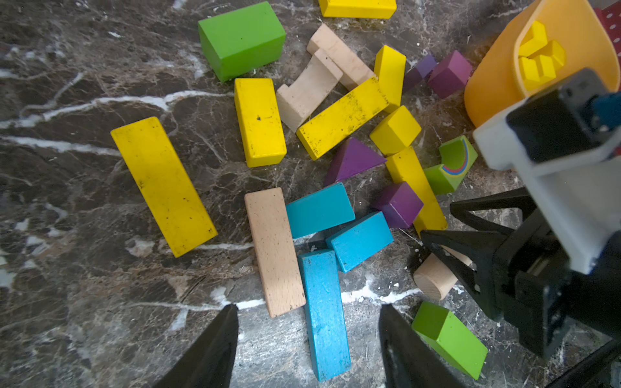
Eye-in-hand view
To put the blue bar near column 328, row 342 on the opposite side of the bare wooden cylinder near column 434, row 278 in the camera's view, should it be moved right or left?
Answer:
Right.
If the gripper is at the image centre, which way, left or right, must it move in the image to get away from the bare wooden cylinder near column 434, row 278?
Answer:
Left.
